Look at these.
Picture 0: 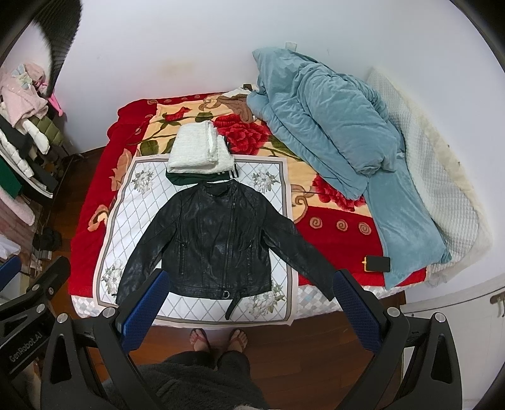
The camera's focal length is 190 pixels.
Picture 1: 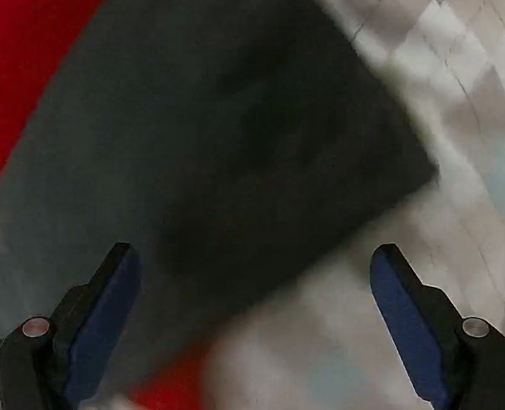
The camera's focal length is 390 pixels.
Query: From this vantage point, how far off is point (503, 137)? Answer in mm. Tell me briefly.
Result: Close to 107 mm.
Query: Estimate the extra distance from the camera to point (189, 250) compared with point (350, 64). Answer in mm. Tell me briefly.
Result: Roughly 35 mm farther from the camera.
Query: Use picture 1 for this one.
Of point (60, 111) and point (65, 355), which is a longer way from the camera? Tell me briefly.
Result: Point (60, 111).
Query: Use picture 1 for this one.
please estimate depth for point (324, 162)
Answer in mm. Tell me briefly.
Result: Estimated at 130 mm.
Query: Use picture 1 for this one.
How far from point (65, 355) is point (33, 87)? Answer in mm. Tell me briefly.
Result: ~171 mm
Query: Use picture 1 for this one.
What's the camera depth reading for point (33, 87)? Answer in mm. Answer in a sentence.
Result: I'd estimate 186 mm.
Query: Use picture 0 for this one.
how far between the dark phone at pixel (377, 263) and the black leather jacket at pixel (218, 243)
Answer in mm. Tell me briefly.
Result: Roughly 735 mm in a straight line.
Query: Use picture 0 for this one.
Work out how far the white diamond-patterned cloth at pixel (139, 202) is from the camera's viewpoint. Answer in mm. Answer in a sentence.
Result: It's roughly 849 mm from the lens.
